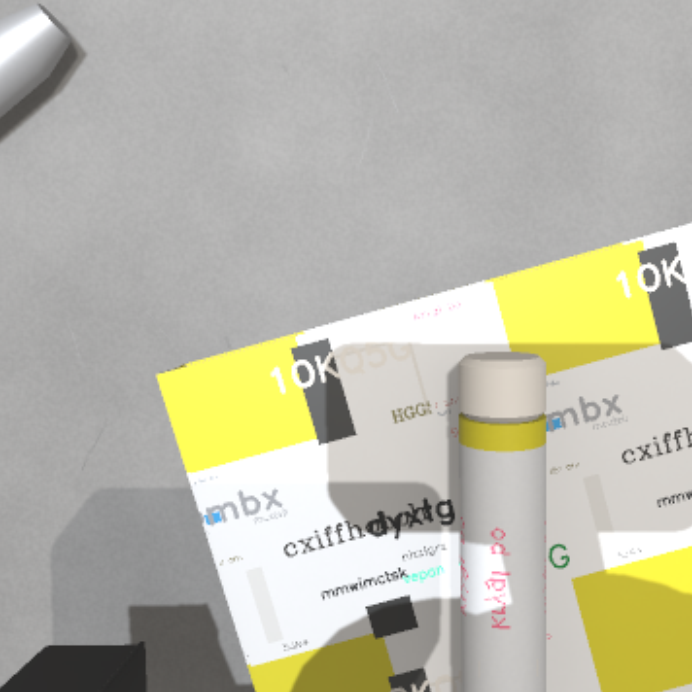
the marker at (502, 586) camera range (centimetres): 10.1
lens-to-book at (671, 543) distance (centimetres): 11.1
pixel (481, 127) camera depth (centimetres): 11.7
